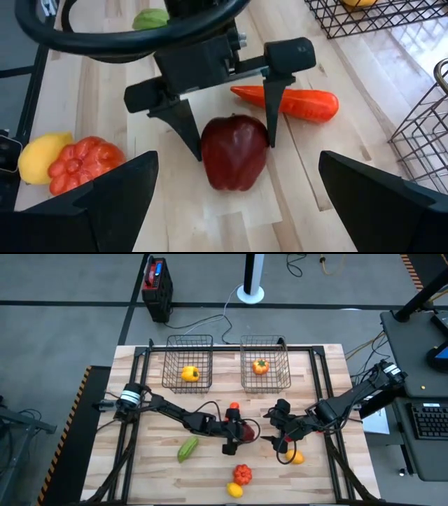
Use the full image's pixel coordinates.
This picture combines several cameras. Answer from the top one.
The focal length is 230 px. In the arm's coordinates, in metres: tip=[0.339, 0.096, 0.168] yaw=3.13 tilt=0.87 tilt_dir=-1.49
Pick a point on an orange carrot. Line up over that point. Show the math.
Orange carrot: at (294, 101)
Where the gripper would land: (248, 215)
Gap right in the image ≈ 0.065 m
Gap up in the image ≈ 0.134 m
Image right, in the arm's axes = (cos(yaw), sin(yaw)) = (cos(3.13), sin(3.13)) = (-1.000, 0.012)
Image up, in the arm's axes = (-sin(yaw), cos(yaw)) = (-0.012, -1.000)
Move = gap right * image right + gap up * image up = 0.065 * (-1.000, 0.012) + 0.134 * (-0.012, -1.000) = (-0.067, -0.133) m
Goal = tip + move = (0.339, 0.096) + (-0.067, -0.133) = (0.272, -0.037) m
Distance to move = sqrt((-0.067)^2 + (-0.133)^2) = 0.149 m
Already lined up (within 0.02 m)? 0.149 >= 0.02, so no
